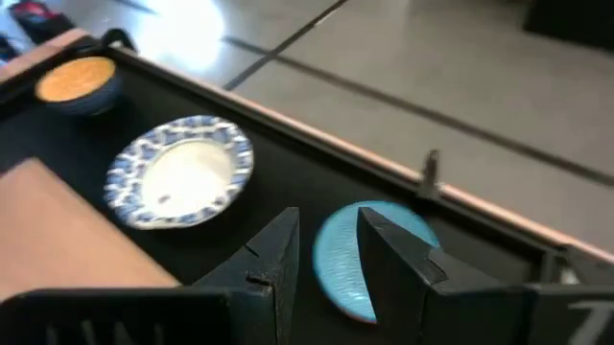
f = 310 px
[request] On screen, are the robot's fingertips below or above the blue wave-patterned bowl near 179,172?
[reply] Below
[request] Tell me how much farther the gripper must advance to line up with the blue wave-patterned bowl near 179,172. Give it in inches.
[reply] 10.6 inches
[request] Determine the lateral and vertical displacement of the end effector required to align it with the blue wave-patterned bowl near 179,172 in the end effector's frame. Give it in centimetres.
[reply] Left by 17.0 centimetres, then down by 8.3 centimetres
